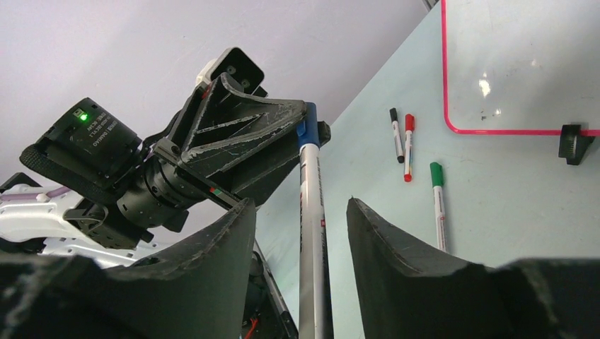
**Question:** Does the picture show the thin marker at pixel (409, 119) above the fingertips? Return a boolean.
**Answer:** True.

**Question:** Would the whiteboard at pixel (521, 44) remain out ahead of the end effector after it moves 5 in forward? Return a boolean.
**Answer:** True

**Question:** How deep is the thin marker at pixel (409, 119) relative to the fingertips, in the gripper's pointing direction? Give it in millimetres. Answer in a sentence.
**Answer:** Along where the gripper points, the separation between its tips and the thin marker at pixel (409, 119) is 297 mm.

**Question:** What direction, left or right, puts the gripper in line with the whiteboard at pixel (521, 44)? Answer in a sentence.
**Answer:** To center on the whiteboard at pixel (521, 44), the arm must translate right.

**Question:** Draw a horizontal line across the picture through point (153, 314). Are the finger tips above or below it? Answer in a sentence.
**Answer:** The finger tips appear above point (153, 314) in the picture.

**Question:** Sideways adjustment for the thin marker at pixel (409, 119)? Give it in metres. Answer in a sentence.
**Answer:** Taken left-right from the claw, the thin marker at pixel (409, 119) is located 0.17 m right.

